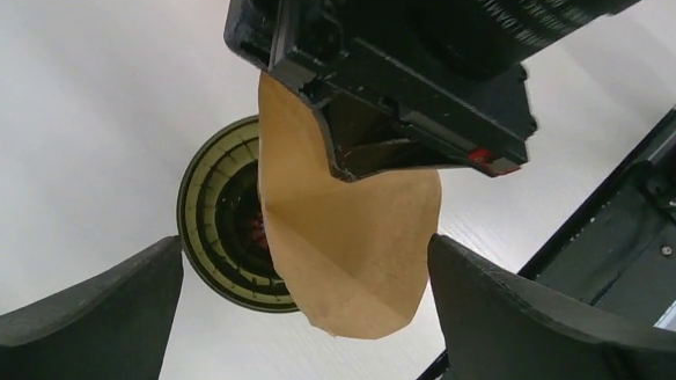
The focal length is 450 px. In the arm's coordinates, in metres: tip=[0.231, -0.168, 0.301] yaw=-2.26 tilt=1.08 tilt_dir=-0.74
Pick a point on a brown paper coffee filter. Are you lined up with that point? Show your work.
Brown paper coffee filter: at (347, 241)
Spot straight below the gripper: (292, 255)
Gap right in the picture ≈ 0.027 m
Gap up in the picture ≈ 0.007 m
Picture right, in the arm's axes = (cos(yaw), sin(yaw)) = (cos(-2.26), sin(-2.26)) = (-0.636, -0.772)
Picture up, in the arm's axes = (-sin(yaw), cos(yaw)) = (0.772, -0.636)
Move = gap right * picture right + gap up * picture up = 0.027 * (-0.636, -0.772) + 0.007 * (0.772, -0.636) = (-0.012, -0.025) m
Goal = tip + move = (0.231, -0.168) + (-0.012, -0.025) = (0.219, -0.193) m
Length of the move = sqrt((-0.012)^2 + (-0.025)^2) = 0.028 m
Lined up (within 0.02 m)? 0.028 >= 0.02, so no
